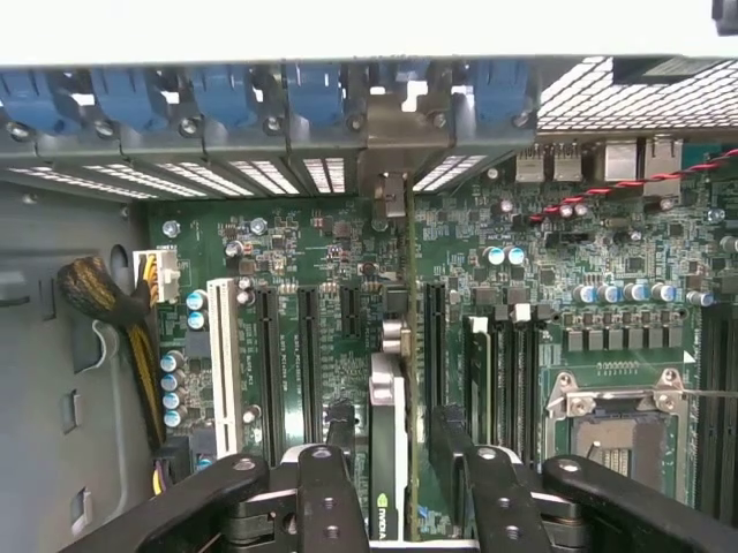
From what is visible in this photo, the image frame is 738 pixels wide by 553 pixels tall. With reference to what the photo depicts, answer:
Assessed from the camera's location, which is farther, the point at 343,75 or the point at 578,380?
the point at 578,380

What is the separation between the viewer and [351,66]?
107 millimetres

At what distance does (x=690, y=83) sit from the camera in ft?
0.438

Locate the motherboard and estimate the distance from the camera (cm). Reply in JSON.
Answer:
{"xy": [300, 248], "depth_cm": 22.1}

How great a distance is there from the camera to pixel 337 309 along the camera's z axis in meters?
0.224

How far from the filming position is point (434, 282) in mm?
221

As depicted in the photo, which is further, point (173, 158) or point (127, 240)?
point (127, 240)

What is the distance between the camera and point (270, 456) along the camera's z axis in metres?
0.226

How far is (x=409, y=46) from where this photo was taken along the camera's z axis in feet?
0.231

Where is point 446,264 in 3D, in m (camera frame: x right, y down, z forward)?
(0.039, -0.009, 0.224)

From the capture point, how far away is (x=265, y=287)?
0.714 ft

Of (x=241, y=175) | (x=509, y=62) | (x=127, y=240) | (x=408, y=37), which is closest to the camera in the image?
(x=408, y=37)

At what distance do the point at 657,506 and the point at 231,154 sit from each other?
0.396ft

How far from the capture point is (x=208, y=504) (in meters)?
0.087

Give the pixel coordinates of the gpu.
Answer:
(386, 449)

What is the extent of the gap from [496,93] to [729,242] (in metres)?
0.203

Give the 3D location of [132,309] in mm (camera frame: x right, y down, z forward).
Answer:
(-86, 10, 164)

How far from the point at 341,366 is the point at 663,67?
177 millimetres

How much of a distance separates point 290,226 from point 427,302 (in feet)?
0.249
